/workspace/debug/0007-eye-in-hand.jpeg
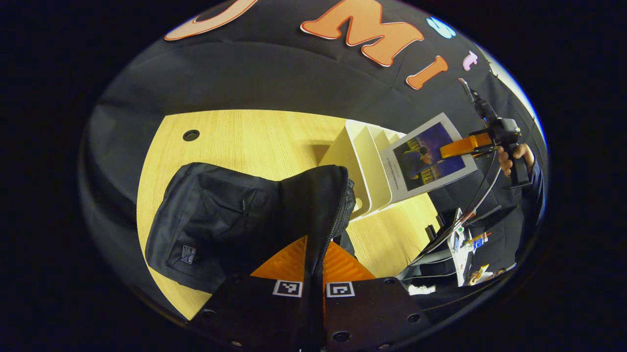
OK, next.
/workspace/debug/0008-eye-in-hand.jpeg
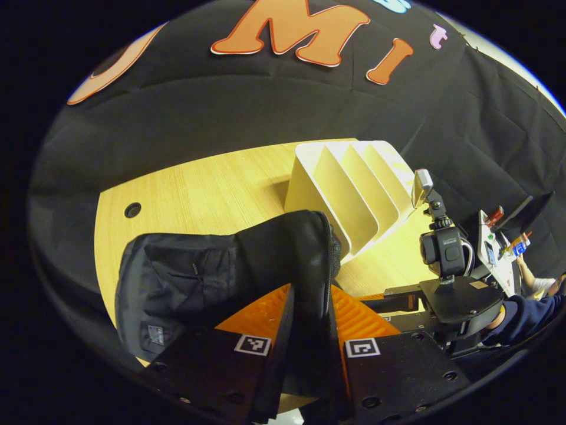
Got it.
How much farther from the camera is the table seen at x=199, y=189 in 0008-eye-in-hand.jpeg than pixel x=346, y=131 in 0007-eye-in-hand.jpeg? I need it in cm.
14.3

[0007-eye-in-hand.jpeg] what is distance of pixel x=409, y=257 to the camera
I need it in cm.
45.0

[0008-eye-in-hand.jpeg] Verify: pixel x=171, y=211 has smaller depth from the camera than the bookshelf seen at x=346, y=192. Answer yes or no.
No

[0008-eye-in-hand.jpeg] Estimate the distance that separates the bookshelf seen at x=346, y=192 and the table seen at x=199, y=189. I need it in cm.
39.6

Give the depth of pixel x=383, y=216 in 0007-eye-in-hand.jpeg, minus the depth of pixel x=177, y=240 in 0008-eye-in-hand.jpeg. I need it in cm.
18.7

